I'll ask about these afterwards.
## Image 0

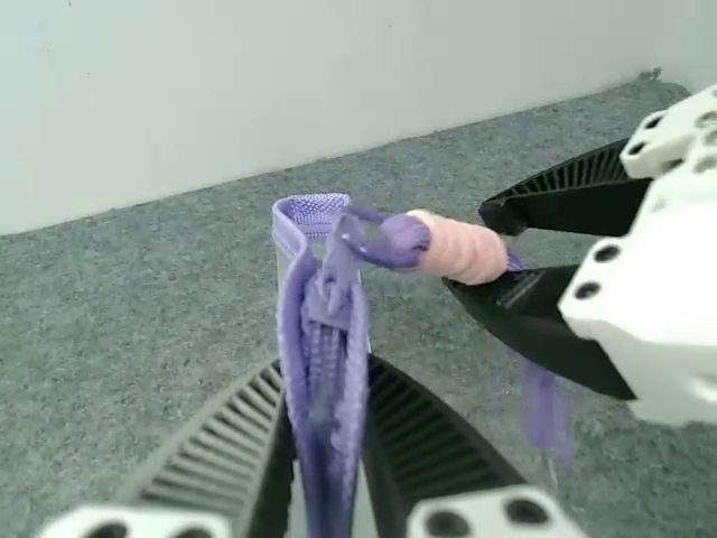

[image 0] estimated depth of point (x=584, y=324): 104 mm
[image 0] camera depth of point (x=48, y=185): 439 mm
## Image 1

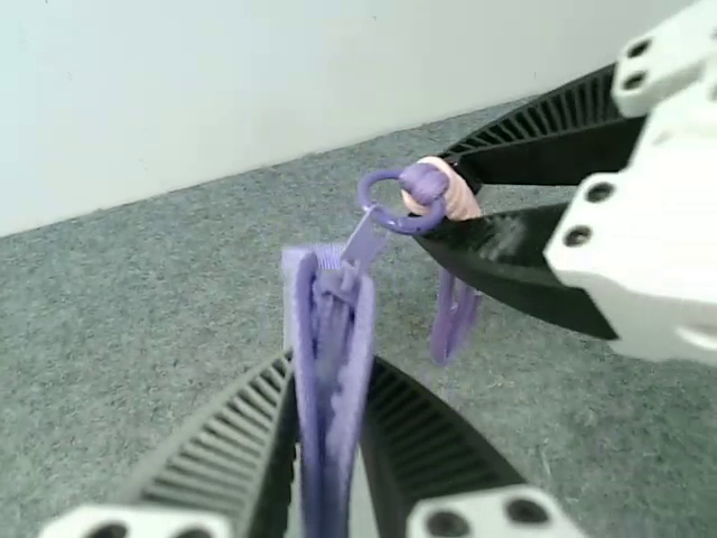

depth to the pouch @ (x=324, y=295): 106 mm
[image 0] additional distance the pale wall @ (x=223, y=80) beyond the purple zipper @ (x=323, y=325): 339 mm
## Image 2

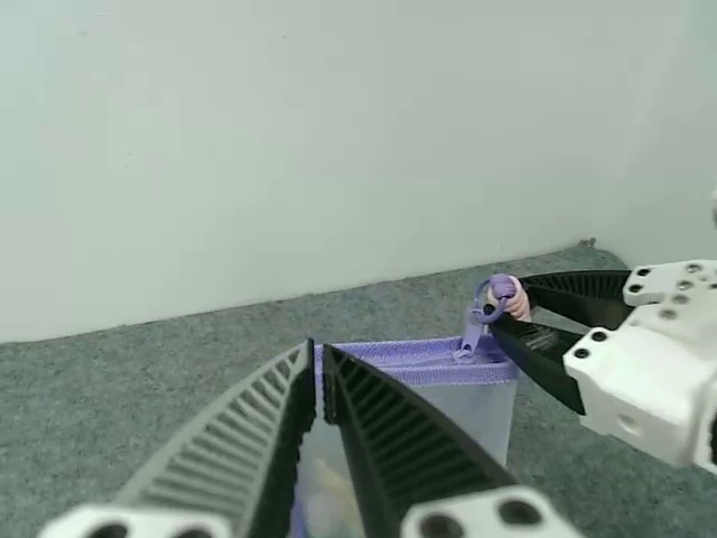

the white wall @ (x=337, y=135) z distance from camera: 540 mm
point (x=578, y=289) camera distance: 240 mm
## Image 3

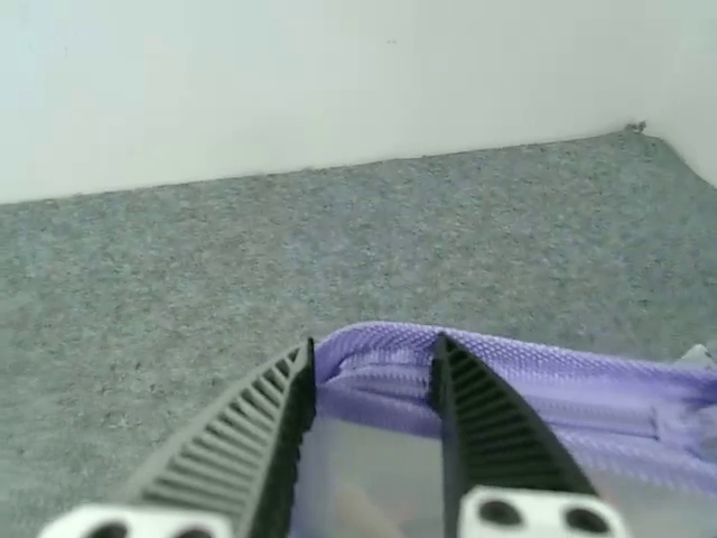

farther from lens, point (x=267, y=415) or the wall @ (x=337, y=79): the wall @ (x=337, y=79)
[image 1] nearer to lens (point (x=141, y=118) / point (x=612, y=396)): point (x=612, y=396)
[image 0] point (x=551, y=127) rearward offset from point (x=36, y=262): 184 mm
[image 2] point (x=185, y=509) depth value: 74 mm
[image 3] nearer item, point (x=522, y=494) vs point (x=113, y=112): point (x=522, y=494)
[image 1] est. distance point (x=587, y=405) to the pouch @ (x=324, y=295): 319 mm
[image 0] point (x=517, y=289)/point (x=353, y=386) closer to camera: point (x=353, y=386)
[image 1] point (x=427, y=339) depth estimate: 392 mm
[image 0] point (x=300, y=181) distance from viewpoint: 523 mm
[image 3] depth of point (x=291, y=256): 416 mm
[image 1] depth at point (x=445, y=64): 552 mm
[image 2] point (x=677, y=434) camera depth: 162 mm
